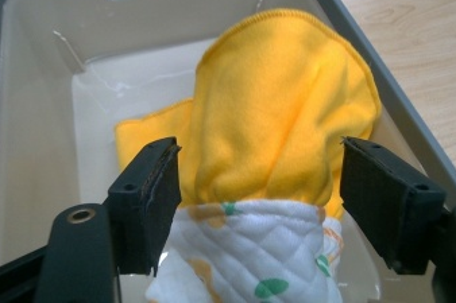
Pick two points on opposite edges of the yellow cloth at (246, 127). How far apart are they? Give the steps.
Actual size ≈ 7.5 cm
Edge pixels: (241, 200), (256, 14)
Apparent size = √((256 - 241)² + (200 - 14)²) = 187 px
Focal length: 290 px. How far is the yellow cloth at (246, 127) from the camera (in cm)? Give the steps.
Distance = focal length × actual size / apparent size = 290 × 7.5 / 187 = 11.6 cm
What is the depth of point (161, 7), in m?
0.230
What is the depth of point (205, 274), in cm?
12.6
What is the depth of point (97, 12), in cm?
21.8
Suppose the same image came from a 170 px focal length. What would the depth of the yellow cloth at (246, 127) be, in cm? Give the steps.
Distance = focal length × actual size / apparent size = 170 × 7.5 / 187 = 6.8 cm
